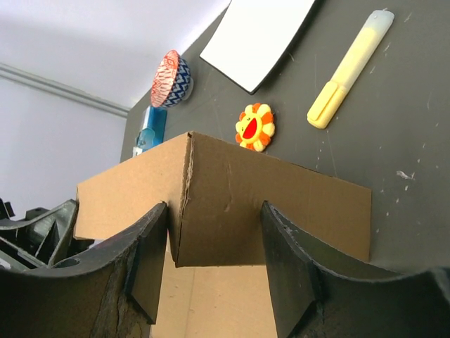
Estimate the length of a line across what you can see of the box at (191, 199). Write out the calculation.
Physical span ≈ 29.6 cm
Edge pixels: (78, 199), (370, 199)
Span in pixels = 370 - 78 = 292 px
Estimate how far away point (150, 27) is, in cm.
61.5
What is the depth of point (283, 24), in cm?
34.9
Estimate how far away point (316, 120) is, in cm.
27.9
